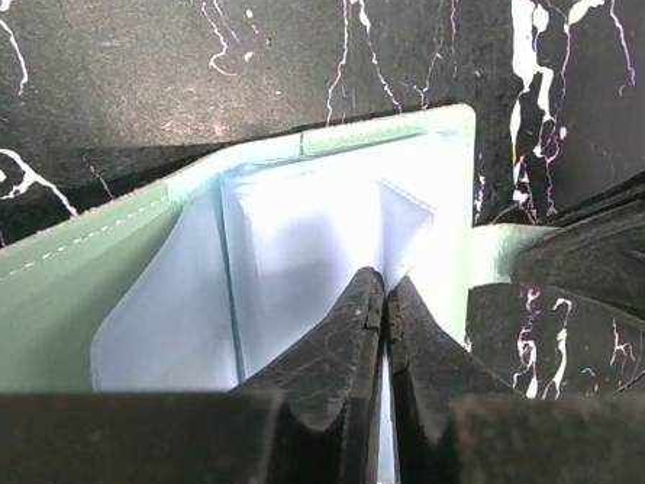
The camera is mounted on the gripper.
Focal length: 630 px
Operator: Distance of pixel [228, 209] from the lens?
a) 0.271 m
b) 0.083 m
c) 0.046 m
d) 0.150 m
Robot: d
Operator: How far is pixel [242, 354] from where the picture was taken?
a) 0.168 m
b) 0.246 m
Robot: a
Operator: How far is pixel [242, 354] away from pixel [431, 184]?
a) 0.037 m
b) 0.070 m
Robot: b
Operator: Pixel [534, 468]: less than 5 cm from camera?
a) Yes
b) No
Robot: a
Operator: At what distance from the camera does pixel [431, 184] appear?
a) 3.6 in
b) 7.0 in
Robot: b
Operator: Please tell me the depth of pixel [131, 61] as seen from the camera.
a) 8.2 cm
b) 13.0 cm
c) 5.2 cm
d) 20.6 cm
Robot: b
